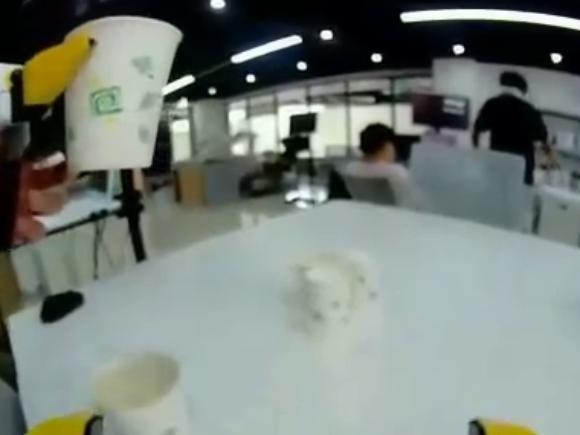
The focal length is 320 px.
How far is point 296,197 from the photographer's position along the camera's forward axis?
570.6 centimetres

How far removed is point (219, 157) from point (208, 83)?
1578 mm

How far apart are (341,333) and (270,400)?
0.478ft

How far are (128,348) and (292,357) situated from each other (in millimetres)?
224

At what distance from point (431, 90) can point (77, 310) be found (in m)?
5.606

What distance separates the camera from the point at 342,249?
2.388 feet

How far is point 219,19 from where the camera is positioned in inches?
141.47

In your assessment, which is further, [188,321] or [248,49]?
[248,49]

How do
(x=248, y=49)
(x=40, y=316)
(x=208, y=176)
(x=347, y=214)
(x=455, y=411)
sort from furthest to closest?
(x=208, y=176), (x=248, y=49), (x=347, y=214), (x=40, y=316), (x=455, y=411)

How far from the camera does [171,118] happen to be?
227.34 inches

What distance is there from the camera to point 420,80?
17.009 ft

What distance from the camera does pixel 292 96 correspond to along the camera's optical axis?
6.109 metres

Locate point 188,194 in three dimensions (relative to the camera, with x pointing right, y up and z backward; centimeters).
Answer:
(-179.9, 45.1, -561.8)

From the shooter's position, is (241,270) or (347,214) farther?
(347,214)

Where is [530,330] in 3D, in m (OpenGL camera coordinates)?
(0.359, -0.145, -0.361)

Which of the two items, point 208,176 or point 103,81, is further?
point 208,176

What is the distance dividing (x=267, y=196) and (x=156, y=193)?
2272 millimetres

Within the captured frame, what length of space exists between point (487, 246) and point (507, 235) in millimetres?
186

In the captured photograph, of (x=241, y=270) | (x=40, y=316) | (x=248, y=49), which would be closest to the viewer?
(x=40, y=316)

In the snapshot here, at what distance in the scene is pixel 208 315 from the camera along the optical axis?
18.19 inches

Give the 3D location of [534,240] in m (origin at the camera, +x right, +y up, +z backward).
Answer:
(0.757, -0.029, -0.795)

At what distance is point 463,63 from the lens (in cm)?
420.3

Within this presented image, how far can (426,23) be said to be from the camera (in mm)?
3641
